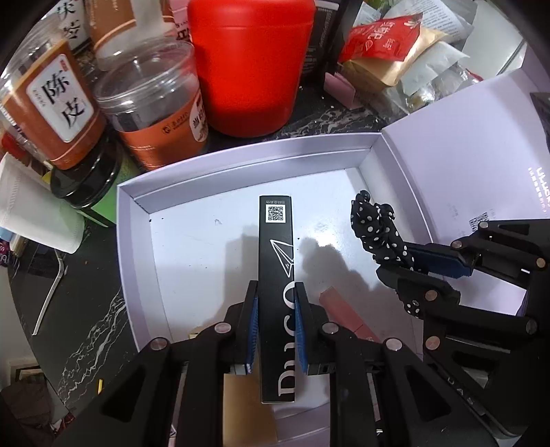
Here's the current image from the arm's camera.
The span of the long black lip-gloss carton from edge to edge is 1.8 centimetres.
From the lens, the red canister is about 11.9 centimetres away.
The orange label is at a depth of 13.4 centimetres.
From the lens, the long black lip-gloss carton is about 10.4 centimetres away.
